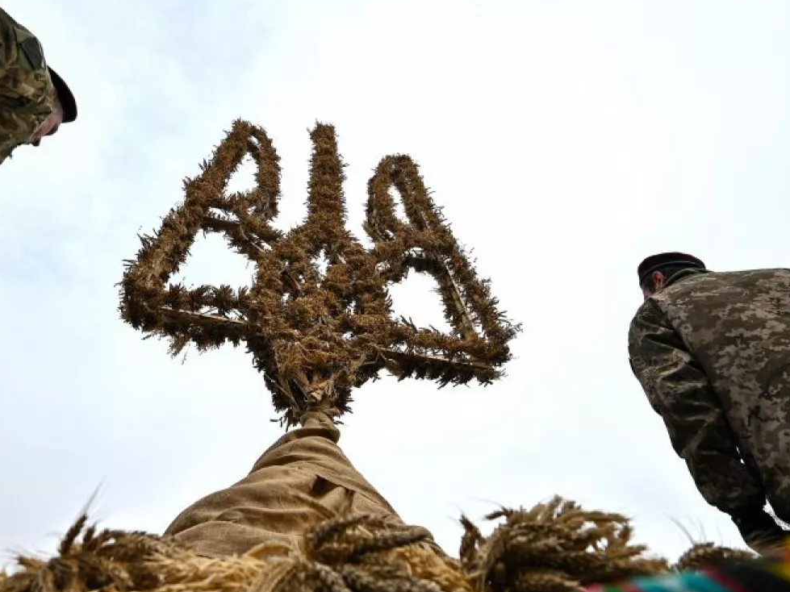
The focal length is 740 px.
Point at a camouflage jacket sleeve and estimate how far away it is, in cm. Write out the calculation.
Location: (690, 414)
Edges: (639, 310), (743, 510)
Size in pixels = √((743 - 639)² + (510 - 310)²) = 225 px
Physical size ≈ 52.0 cm
Depth = focal length × physical size / size in pixels = 740 × 52.0 / 225 = 171.0 cm
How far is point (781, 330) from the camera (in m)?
1.65
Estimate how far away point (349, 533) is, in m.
1.13
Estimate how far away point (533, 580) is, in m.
1.04
